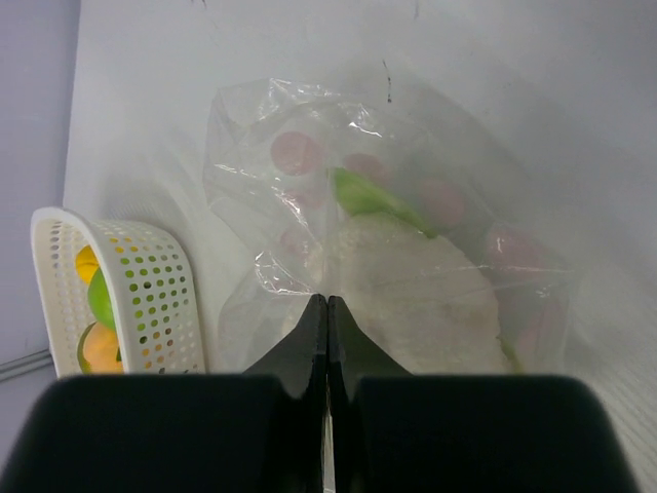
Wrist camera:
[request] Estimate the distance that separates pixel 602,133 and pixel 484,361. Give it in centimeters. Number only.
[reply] 11.3
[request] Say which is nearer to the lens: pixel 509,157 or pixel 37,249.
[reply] pixel 509,157
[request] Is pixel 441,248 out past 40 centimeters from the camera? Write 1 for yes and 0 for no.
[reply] 0
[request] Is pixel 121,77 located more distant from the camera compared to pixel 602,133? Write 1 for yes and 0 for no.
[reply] 1
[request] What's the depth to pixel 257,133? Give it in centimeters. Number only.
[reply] 29.2
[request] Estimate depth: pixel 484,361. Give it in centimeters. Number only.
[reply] 19.6
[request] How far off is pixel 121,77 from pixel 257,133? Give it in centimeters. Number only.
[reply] 22.8
